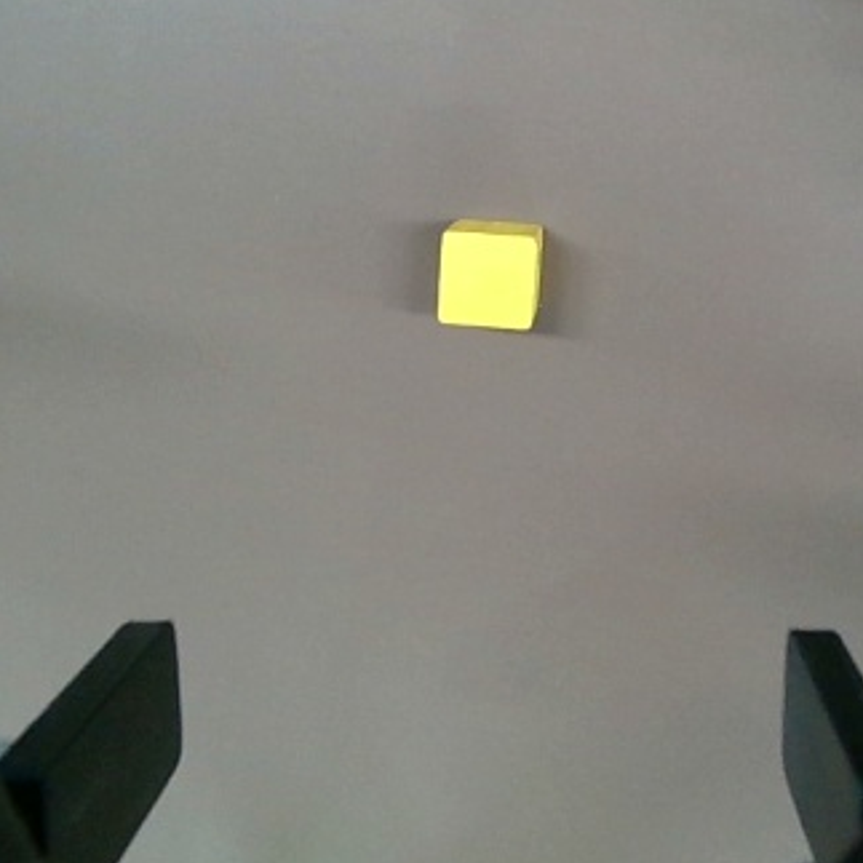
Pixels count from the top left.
> What forward distance along the tool axis separates the fingertips from the block at pixel (490, 260)? Measure in metres. Just the number.
0.377
> If I wanted my jaws lined up with the block at pixel (490, 260), how far would I slide sideways? Measure in metres.
left: 0.022
> How far vertically does the block at pixel (490, 260) sit from the gripper's forward line, in the gripper's own frame? Measure in metres.
up: 0.026
